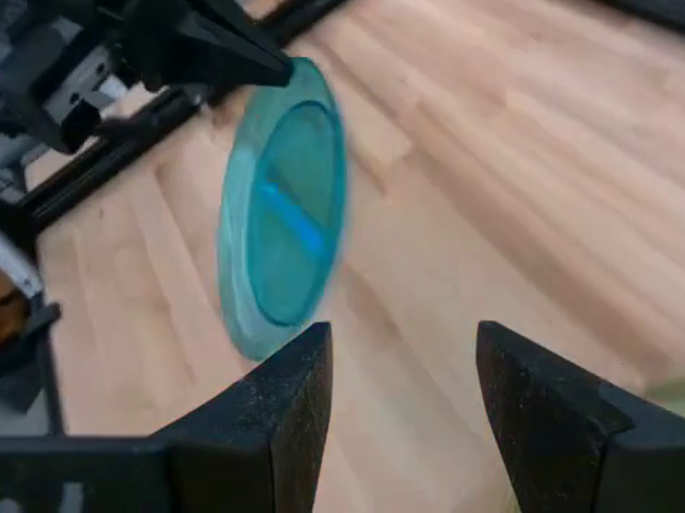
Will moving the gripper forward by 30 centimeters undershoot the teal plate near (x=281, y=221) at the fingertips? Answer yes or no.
no

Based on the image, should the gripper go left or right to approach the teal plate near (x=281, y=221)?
left

